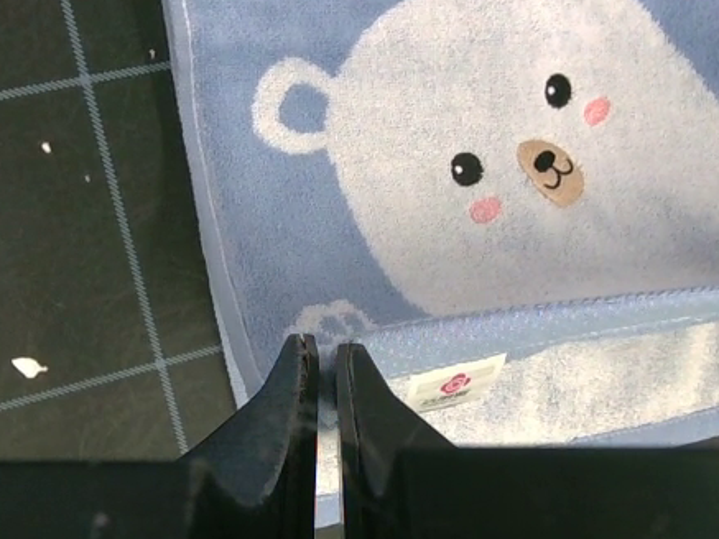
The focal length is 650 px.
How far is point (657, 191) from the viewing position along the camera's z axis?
0.930ft

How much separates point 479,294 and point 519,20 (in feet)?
0.367

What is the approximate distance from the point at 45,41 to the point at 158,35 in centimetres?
3.9

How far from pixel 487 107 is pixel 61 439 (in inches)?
8.32

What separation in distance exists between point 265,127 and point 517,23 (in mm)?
111

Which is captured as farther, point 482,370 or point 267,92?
point 267,92

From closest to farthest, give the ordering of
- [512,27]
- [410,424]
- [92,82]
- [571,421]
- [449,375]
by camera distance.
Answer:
[410,424] → [449,375] → [92,82] → [512,27] → [571,421]

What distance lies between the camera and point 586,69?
0.898 feet

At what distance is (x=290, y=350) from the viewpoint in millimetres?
138

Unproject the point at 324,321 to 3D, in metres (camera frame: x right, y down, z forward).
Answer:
(-0.013, 0.019, 0.236)

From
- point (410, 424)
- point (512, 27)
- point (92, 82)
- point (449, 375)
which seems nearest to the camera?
point (410, 424)

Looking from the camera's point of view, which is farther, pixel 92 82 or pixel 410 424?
pixel 92 82

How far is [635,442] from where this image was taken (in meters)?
0.309

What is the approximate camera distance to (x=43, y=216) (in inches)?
9.04

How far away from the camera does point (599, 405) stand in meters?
0.301

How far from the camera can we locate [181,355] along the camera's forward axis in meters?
0.248

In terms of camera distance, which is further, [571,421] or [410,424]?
[571,421]

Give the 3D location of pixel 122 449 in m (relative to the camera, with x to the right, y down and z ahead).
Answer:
(-0.092, 0.070, 0.245)

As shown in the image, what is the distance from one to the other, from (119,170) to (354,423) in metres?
0.175

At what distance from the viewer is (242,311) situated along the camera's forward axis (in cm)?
23.3

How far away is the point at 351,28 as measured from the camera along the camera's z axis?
0.244m

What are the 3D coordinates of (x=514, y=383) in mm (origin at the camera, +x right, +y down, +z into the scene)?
(68, 51, 286)

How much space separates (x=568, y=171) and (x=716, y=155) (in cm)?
7.2
